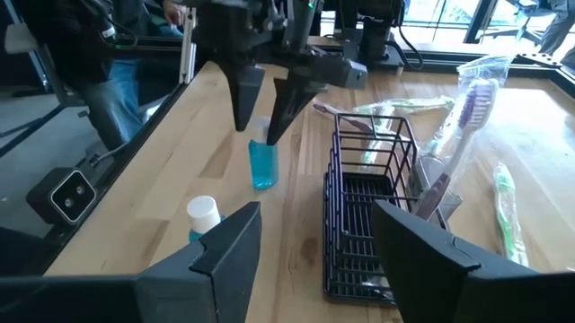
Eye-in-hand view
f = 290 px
Q1. Give the depth of the wrapped toothbrush at (x=458, y=135) relative to the camera.
A1. approximately 17.2 cm

Q2. Find the depth of point (x=358, y=209).
A2. approximately 32.6 cm

Q3. Point (x=499, y=177) — depth?
A3. approximately 36.3 cm

